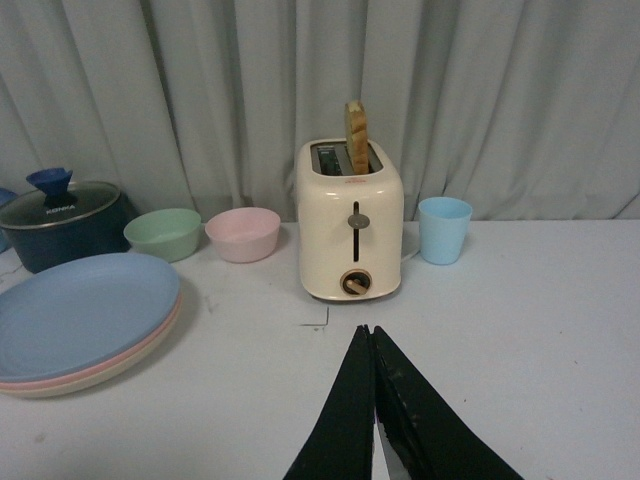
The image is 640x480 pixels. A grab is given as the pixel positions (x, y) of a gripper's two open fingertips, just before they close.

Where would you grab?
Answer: [[411, 219], [473, 228]]

